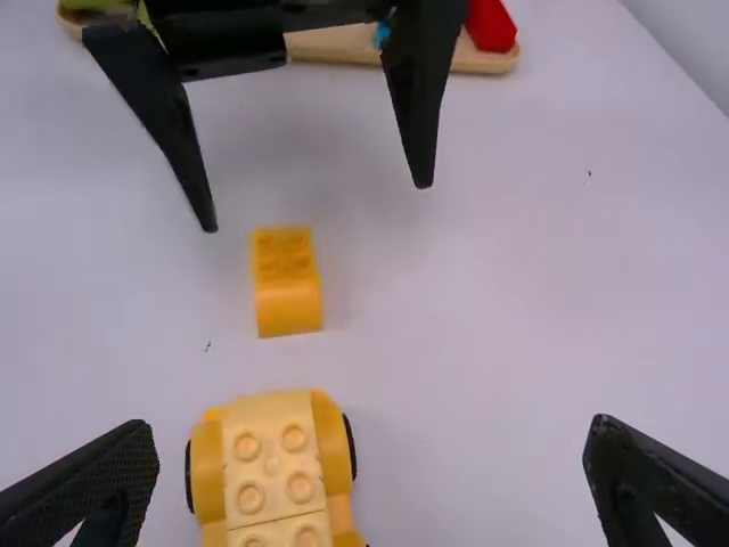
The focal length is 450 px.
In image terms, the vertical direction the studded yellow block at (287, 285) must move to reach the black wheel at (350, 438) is down.
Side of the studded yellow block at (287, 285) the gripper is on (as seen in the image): right
